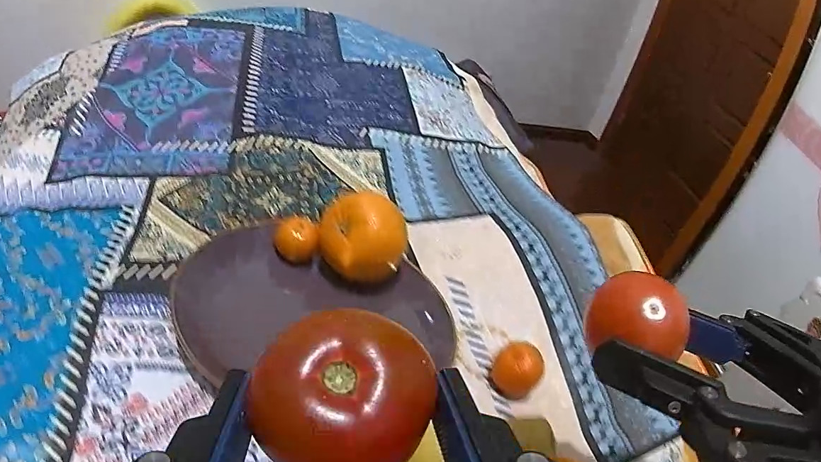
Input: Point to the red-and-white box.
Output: I can't answer that: there isn't a red-and-white box in the photo.
Input: Point to a plate.
Output: (x=232, y=301)
